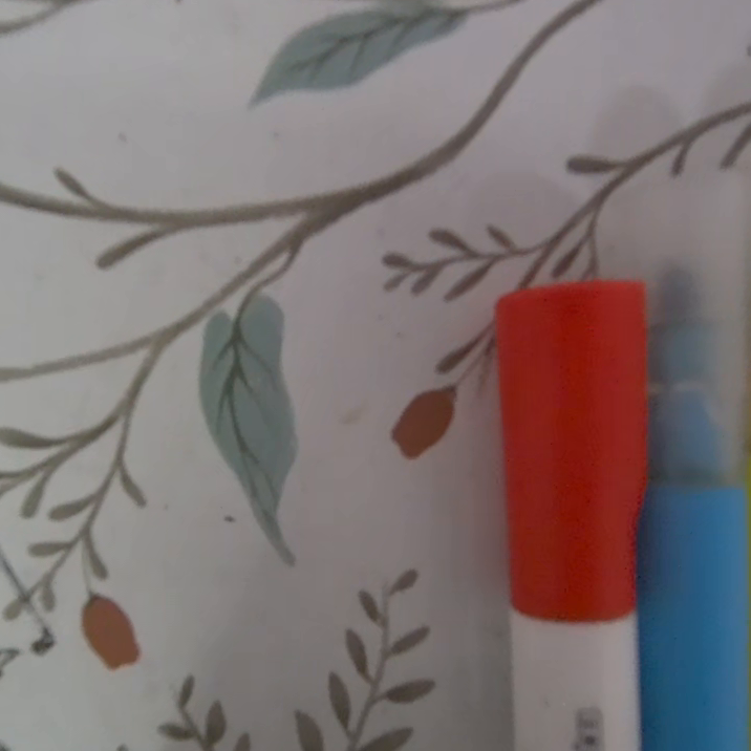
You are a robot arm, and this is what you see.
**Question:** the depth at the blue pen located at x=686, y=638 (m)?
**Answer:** Seen from the camera, the blue pen located at x=686, y=638 lies at a depth of 0.09m.

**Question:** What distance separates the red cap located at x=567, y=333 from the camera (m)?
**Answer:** Seen from the camera, the red cap located at x=567, y=333 lies at a depth of 0.08m.

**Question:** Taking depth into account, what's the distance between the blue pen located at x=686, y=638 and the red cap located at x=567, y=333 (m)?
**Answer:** The Euclidean distance from the blue pen located at x=686, y=638 to the red cap located at x=567, y=333 measures 0.04m.

